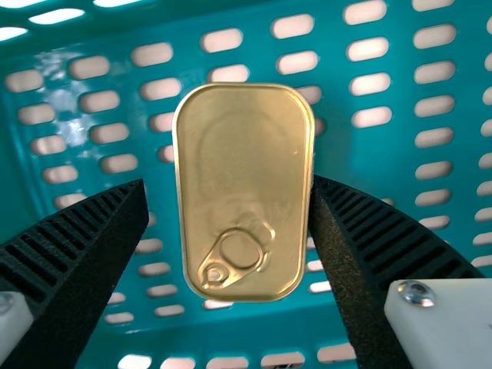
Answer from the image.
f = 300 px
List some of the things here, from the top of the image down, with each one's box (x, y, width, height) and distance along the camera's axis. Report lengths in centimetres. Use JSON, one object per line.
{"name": "teal plastic basket", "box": [0, 0, 492, 369], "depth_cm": 16.5}
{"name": "gold sardine can", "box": [173, 83, 141, 218], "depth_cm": 12.2}

